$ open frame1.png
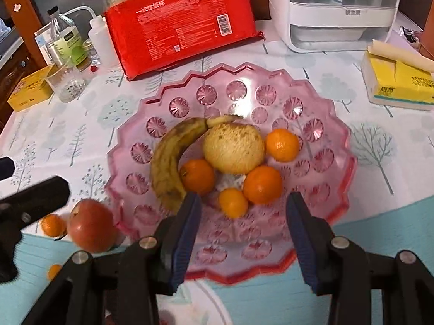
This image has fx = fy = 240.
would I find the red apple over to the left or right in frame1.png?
left
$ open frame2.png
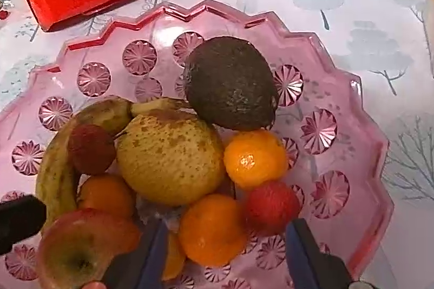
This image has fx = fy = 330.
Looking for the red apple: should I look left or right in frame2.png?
left
